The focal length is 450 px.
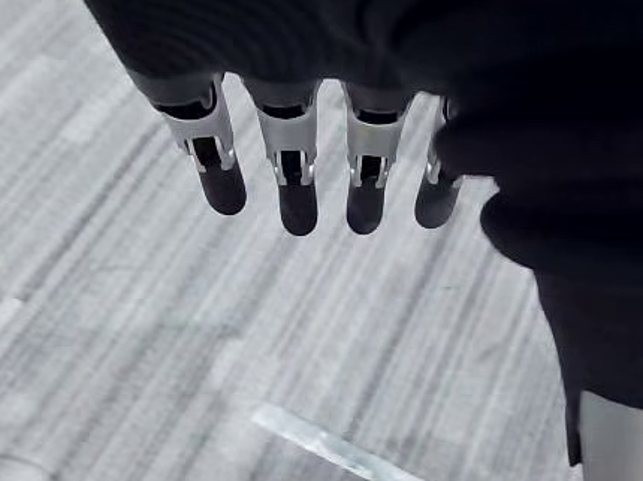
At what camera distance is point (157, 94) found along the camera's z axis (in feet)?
0.323

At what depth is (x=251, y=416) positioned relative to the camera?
52.9 cm

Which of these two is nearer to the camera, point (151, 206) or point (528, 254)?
point (528, 254)

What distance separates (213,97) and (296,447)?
47.4 cm

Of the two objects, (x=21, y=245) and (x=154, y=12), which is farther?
(x=21, y=245)

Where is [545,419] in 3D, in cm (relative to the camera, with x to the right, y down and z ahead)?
(27.6, 22.1, 50.9)

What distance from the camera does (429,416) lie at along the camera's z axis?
1.703 ft

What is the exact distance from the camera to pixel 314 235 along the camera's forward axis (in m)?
0.624

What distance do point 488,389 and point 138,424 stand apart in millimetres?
414

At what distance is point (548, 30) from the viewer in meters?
0.044

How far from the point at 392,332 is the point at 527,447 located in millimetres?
216

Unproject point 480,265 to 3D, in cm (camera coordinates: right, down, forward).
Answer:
(21.8, 3.3, 59.6)

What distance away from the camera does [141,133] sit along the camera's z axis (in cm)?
69.4

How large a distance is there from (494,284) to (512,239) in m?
0.554

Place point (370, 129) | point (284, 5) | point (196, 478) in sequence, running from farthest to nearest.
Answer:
1. point (196, 478)
2. point (370, 129)
3. point (284, 5)

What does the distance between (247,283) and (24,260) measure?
26.8 centimetres

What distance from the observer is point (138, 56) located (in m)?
0.075

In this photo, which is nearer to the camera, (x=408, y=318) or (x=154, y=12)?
(x=154, y=12)

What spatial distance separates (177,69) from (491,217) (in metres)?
0.056

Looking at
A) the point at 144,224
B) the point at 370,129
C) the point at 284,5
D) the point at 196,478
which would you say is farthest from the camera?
the point at 144,224

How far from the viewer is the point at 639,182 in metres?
0.064

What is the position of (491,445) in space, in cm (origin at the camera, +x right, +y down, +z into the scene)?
(20.3, 24.7, 50.1)

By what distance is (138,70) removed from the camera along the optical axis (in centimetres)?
8.1
